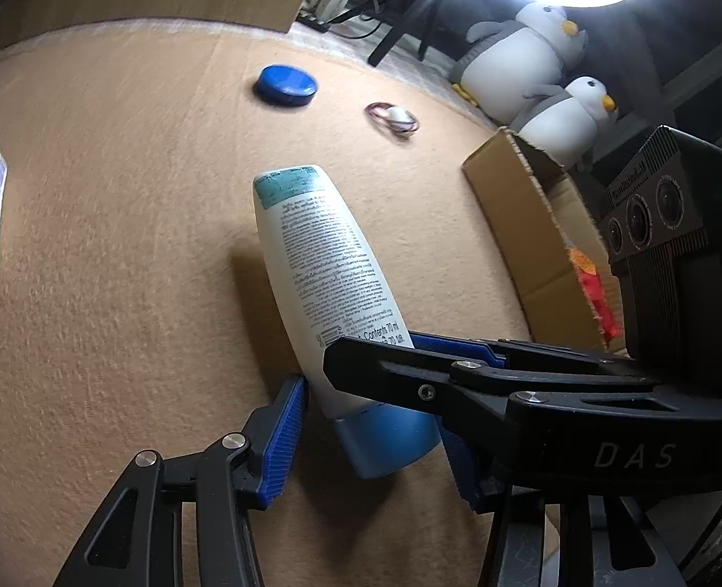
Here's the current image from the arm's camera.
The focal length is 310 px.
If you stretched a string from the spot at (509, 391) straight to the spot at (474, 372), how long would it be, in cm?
Straight line: 1.0 centimetres.

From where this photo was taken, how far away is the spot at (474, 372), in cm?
Estimated at 7.3 centimetres.

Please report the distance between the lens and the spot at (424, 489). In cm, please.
Somewhere near 14.0 centimetres.

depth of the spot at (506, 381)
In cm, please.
Looks like 6.7 centimetres.

